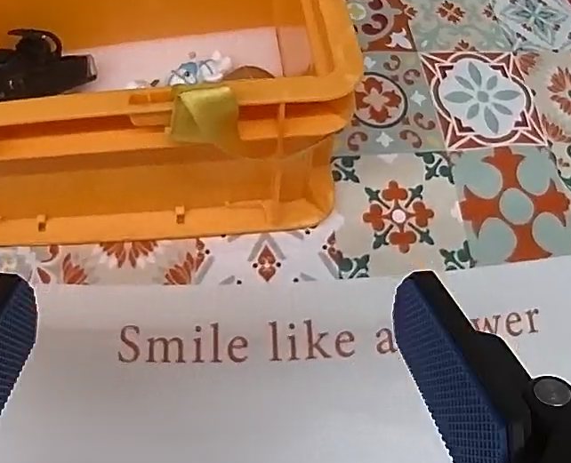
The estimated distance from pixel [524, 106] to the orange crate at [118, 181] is 32.4 centimeters.
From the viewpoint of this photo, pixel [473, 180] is 38.8 centimeters away.
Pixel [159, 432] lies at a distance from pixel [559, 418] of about 27.4 centimeters.
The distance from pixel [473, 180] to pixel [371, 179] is 7.8 centimeters.
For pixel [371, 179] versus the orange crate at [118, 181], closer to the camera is the orange crate at [118, 181].
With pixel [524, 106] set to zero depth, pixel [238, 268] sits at -6.3 centimeters.
